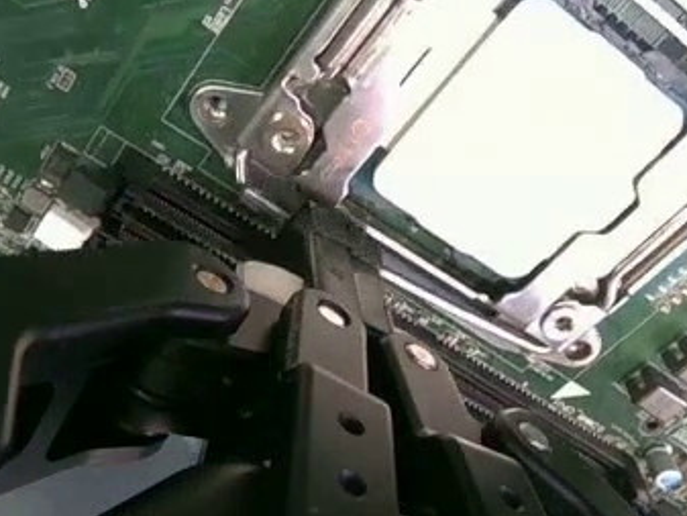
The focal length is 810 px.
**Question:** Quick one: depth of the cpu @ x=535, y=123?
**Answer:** It's about 14.0 centimeters away.

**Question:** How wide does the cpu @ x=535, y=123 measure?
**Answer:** 4.4 centimeters wide.

